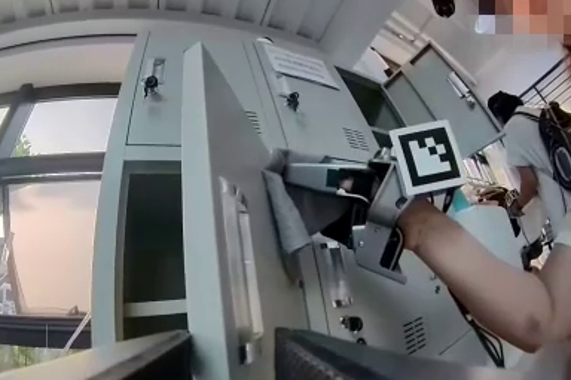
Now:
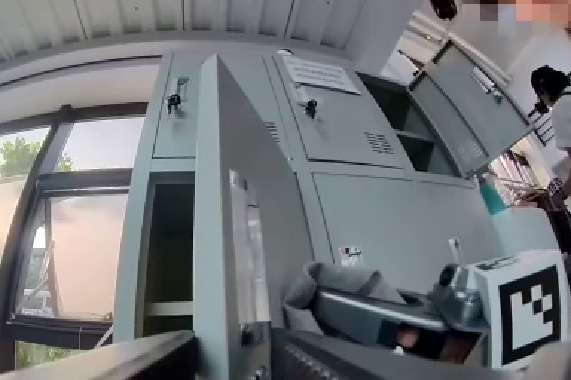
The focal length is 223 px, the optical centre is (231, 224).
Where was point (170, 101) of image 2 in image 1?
[146, 83]
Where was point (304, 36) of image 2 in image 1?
[281, 25]
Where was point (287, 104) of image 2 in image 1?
[268, 94]
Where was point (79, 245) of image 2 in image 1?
[40, 236]
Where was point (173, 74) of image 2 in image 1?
[148, 55]
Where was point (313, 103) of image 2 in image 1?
[295, 95]
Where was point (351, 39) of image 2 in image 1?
[328, 32]
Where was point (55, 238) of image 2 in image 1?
[15, 228]
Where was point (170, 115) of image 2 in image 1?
[146, 98]
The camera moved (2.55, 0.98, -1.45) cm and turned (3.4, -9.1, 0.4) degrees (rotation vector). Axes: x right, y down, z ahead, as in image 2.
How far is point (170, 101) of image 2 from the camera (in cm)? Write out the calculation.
Same point in image 1: (146, 83)
Lens distortion: too large to triangulate
Estimated depth: about 41.8 cm
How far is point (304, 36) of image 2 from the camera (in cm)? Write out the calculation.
Same point in image 1: (281, 25)
Lens distortion: too large to triangulate
Estimated depth: about 141.2 cm
